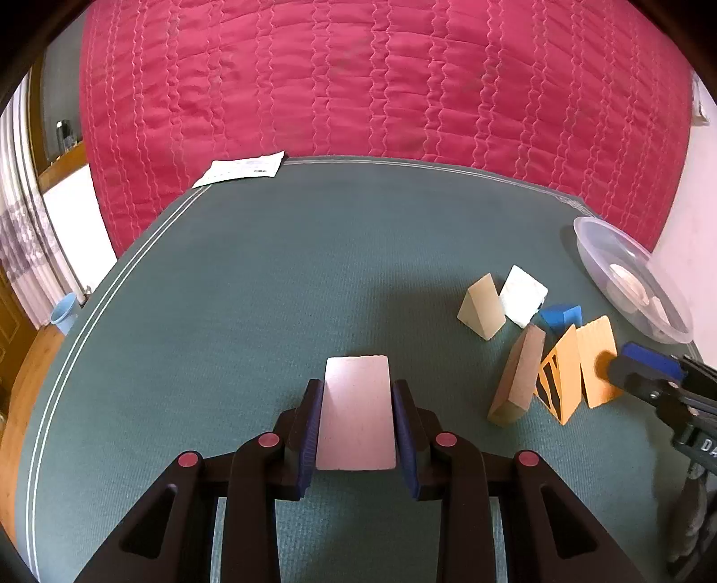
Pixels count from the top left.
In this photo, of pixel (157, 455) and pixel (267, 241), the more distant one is pixel (267, 241).
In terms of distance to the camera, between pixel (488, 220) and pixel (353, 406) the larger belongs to pixel (488, 220).
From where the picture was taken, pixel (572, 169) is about 16.2 in away.
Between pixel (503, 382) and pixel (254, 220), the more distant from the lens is pixel (254, 220).
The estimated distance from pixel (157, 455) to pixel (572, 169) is 30.3 in.
